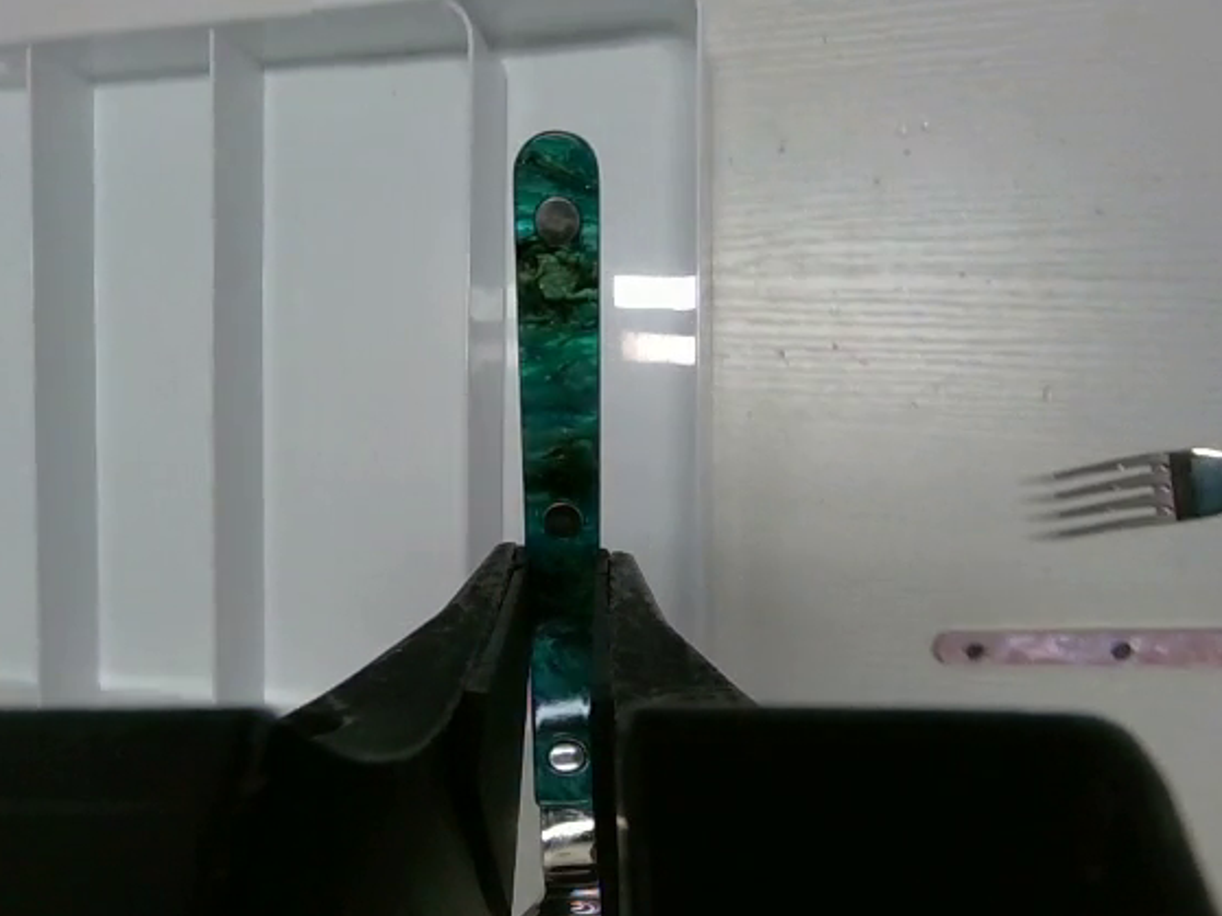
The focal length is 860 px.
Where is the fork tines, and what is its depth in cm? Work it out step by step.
Pixel: (1140, 488)
Endpoints: (1063, 502), (1173, 485)
Size in pixels = sqrt((1173 - 1063)**2 + (502 - 485)**2) = 111 px
True size ~ 3.5 cm
Distance = focal length * true size / size in pixels = 860 * 3.5 / 111 = 27.1 cm
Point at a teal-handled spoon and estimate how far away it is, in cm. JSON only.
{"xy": [560, 357], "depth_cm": 12.8}
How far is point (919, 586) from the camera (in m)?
0.304
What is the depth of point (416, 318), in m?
0.333
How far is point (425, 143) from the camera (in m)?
0.329
